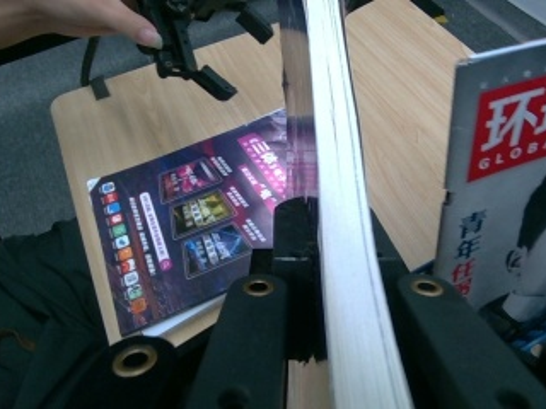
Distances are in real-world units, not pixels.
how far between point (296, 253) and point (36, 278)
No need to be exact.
493 mm
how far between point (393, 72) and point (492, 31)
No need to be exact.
1323 mm
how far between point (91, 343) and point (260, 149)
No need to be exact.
304 mm
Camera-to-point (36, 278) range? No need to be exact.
466 mm
